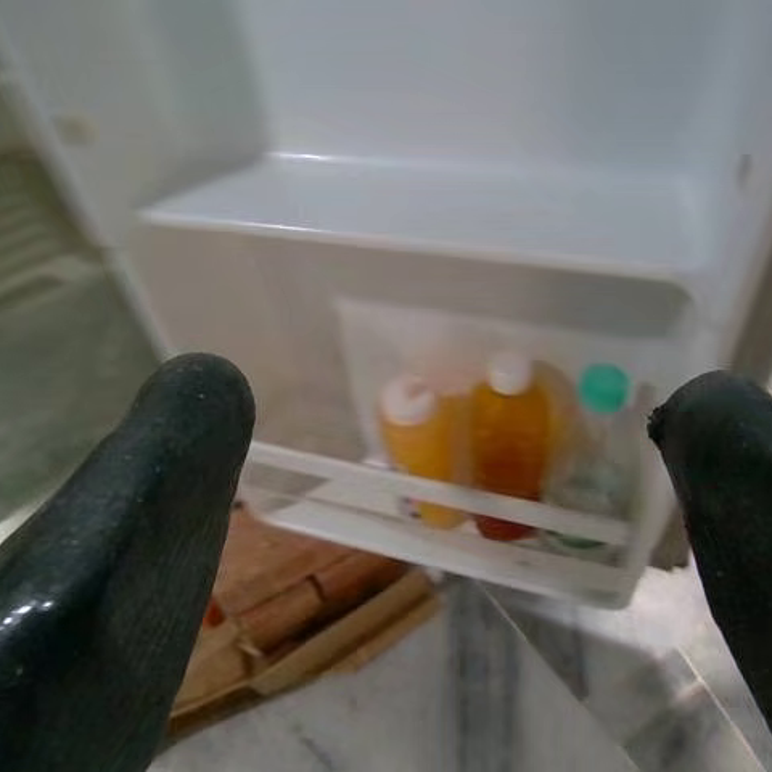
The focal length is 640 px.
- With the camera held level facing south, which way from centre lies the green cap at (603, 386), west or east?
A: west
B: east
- A
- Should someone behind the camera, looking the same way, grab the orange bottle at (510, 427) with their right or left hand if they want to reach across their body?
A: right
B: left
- B
